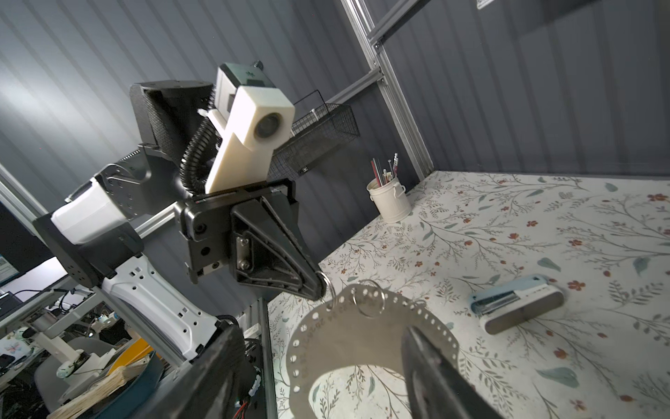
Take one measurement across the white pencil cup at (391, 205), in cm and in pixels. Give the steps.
Physical span ~ 11.3 cm
Edge pixels: (384, 185), (397, 221)
Apparent span = sqrt((397 - 384)**2 + (221 - 185)**2) = 38 px
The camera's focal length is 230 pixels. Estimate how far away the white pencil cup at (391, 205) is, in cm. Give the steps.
Distance = focal length * physical span / apparent span = 230 * 11.3 / 38 = 68.4 cm
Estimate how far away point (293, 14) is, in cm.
69.6
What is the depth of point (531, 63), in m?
0.457
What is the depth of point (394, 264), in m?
0.554
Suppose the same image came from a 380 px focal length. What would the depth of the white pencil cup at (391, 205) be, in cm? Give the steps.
Distance = focal length * physical span / apparent span = 380 * 11.3 / 38 = 113.0 cm
